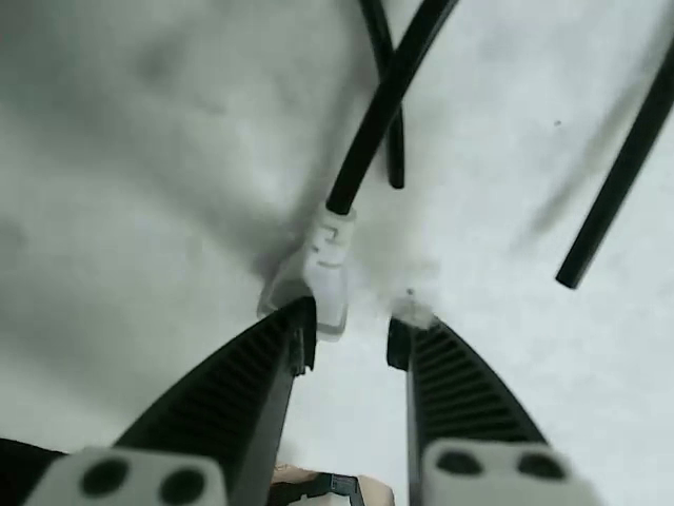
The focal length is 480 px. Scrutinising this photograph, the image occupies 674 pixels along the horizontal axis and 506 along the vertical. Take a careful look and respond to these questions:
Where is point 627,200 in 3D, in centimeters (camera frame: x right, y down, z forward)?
(6.7, -1.0, 10.8)

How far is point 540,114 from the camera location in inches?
3.83

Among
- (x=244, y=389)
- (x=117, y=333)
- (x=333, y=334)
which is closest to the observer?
(x=244, y=389)

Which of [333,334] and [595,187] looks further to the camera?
[333,334]

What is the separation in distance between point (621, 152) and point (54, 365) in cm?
18.7

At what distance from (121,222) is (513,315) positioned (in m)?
0.110

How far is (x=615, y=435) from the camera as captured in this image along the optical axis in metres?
0.170

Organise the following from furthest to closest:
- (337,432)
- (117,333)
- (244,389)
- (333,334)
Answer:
(337,432)
(117,333)
(333,334)
(244,389)

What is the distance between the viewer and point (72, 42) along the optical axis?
3.80 inches

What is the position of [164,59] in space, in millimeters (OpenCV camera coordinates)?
(-34, -38, 97)

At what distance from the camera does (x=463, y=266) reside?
4.95 inches

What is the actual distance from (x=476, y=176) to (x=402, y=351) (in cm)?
4.5

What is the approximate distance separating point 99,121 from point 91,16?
23 millimetres

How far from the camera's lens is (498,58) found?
0.299 ft

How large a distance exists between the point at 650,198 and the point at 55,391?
0.675ft

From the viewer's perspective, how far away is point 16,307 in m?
0.154

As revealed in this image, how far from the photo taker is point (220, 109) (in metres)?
0.103

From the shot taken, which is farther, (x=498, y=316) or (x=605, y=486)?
(x=605, y=486)

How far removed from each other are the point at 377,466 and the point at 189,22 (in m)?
0.181

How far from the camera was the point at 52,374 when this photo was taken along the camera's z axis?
0.178m

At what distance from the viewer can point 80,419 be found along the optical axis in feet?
0.650

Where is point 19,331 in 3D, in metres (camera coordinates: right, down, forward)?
(-0.105, 0.029, 0.162)

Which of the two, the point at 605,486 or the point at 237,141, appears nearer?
the point at 237,141
